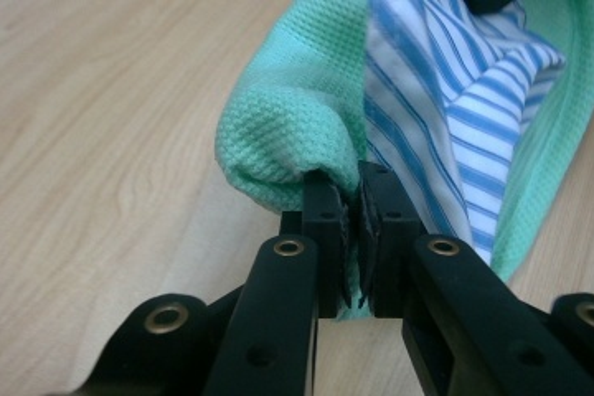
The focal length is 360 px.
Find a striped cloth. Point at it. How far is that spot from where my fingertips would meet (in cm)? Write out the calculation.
Where the fingertips would meet: pixel (352, 204), depth: about 11.2 cm
Striped cloth: pixel (462, 71), depth: about 11.7 cm
Forward = object depth - fingertip depth = 11.7 - 11.2 = 0.5 cm
Right of the fingertips: about 3.7 cm
Down from the fingertips: about -4.4 cm
Total distance = sqrt(forward^2 + right^2 + down^2) = sqrt(0.5^2 + 3.7^2 + (-4.4)^2) = 5.8 cm
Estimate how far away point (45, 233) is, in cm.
15.9
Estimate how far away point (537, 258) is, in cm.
15.6
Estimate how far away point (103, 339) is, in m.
0.141
